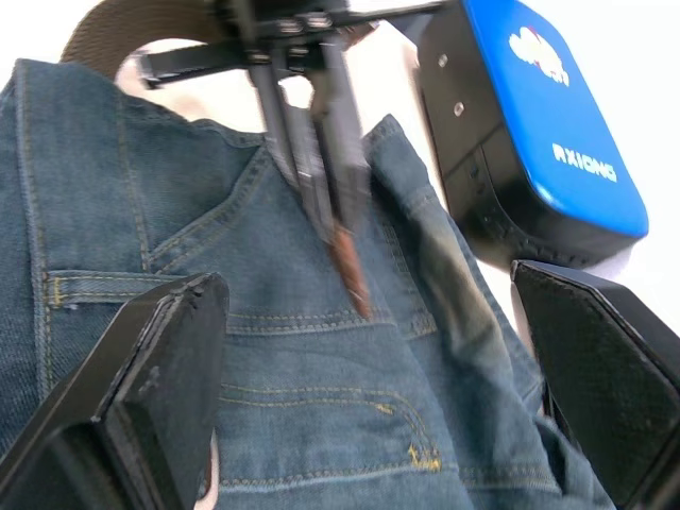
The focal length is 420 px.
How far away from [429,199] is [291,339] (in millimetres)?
165

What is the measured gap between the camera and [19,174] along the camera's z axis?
0.17 m

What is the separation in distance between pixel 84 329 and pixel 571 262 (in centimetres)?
45.4

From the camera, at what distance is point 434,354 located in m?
0.28

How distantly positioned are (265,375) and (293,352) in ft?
0.07

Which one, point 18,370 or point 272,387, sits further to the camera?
point 272,387

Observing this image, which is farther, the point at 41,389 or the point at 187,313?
the point at 41,389

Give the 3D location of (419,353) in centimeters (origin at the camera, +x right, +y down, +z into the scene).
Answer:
(5.2, 6.6, 26.8)

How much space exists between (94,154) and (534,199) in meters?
0.33

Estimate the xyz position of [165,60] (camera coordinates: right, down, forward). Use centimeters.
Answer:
(-7.5, -8.3, 18.0)

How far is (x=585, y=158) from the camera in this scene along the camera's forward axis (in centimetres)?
41.3

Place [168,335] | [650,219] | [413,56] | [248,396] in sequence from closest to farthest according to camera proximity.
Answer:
[168,335], [248,396], [650,219], [413,56]

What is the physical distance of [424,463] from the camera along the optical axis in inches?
8.72

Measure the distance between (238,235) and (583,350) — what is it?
18.2 cm

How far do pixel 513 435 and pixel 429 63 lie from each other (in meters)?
0.44

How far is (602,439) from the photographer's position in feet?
0.23

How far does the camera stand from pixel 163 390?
0.06 m

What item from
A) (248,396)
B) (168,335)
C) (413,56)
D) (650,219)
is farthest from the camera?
(413,56)

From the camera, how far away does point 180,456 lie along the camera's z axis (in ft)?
0.22

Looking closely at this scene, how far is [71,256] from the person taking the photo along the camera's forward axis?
0.548 ft

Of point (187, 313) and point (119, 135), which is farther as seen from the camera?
point (119, 135)

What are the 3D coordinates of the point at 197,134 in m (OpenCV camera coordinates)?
(-0.083, -0.068, 0.244)

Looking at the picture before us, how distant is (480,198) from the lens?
0.40 meters
